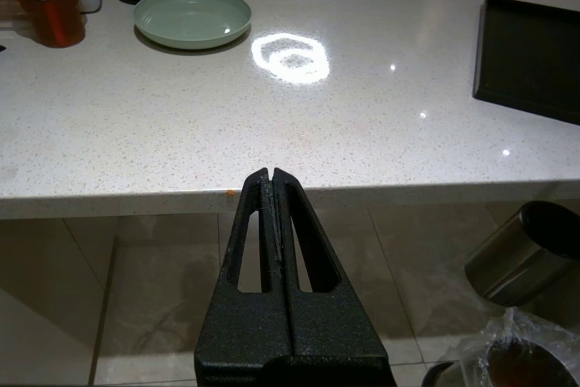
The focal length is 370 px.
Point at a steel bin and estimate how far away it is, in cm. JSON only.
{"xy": [529, 251], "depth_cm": 105.8}
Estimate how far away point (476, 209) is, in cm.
151.6
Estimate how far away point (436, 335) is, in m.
1.17
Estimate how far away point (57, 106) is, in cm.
47.8
